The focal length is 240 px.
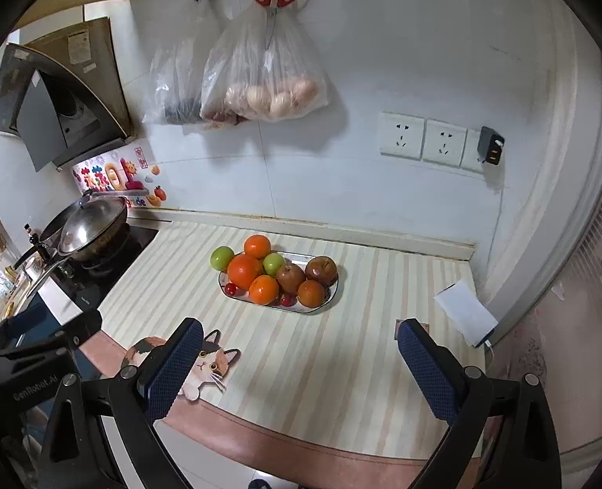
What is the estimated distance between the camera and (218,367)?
1.342 ft

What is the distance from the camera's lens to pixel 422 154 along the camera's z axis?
16.86 inches

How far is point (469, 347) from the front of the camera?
14.80 inches

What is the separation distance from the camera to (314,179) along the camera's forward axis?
55.8cm

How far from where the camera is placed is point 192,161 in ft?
2.025

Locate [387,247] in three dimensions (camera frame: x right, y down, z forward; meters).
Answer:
(0.227, 0.007, 0.608)

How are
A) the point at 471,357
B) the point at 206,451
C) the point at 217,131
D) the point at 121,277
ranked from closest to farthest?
the point at 206,451
the point at 471,357
the point at 217,131
the point at 121,277

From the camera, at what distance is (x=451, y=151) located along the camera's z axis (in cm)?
39.8

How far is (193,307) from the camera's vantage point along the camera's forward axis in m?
0.522

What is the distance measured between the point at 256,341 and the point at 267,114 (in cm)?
43.2

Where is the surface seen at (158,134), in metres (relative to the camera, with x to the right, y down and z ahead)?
(-0.419, -0.328, 0.576)

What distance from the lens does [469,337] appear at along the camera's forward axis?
38.3 centimetres

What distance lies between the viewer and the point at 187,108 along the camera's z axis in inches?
15.22

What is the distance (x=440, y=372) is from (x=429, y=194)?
1.658 feet

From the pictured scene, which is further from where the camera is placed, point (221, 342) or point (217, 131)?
point (217, 131)

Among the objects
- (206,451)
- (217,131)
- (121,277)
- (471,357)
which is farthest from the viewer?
(121,277)

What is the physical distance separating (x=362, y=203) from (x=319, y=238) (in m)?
0.161

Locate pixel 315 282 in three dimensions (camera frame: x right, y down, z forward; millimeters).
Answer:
(29, 74, 471)

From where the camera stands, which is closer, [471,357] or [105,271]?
[471,357]

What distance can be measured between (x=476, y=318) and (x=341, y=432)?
35.9 cm

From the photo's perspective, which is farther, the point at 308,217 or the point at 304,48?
the point at 308,217

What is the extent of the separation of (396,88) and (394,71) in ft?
0.113

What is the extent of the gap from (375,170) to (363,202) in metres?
0.092
